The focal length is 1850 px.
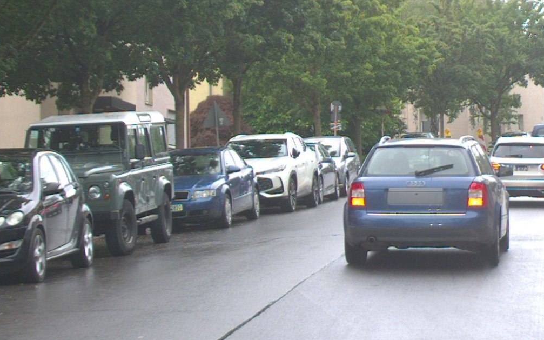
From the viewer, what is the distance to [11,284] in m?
20.3

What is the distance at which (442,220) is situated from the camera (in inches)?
763

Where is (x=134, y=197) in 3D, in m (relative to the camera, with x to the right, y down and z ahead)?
(-1.84, 0.37, 24.78)

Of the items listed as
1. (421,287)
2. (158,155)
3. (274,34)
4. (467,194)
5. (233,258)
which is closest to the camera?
(421,287)

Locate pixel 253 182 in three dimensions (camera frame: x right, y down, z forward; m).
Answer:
(-0.34, 0.22, 33.37)

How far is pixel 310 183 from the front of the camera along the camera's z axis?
3891 cm

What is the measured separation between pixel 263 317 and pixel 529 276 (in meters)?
5.21

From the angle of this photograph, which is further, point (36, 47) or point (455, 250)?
point (36, 47)

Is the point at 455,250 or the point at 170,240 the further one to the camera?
the point at 170,240

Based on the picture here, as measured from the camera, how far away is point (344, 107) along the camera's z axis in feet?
222

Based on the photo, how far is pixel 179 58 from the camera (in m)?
43.1

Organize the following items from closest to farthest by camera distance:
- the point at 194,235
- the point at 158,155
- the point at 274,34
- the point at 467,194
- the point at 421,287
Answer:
1. the point at 421,287
2. the point at 467,194
3. the point at 158,155
4. the point at 194,235
5. the point at 274,34

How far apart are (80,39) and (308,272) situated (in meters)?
16.1

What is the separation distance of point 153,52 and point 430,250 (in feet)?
55.3

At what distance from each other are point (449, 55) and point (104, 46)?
119ft

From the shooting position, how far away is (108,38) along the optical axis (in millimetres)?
33923

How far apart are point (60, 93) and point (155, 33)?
2341 mm

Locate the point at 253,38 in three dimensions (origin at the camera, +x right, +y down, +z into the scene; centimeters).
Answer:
(-41, -294, 4148)

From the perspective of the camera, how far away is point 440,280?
19133 millimetres

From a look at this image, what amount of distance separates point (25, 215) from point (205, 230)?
12.1 metres

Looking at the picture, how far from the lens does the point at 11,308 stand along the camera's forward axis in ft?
56.8

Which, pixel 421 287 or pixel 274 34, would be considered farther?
pixel 274 34

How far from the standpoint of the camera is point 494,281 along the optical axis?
1884 centimetres
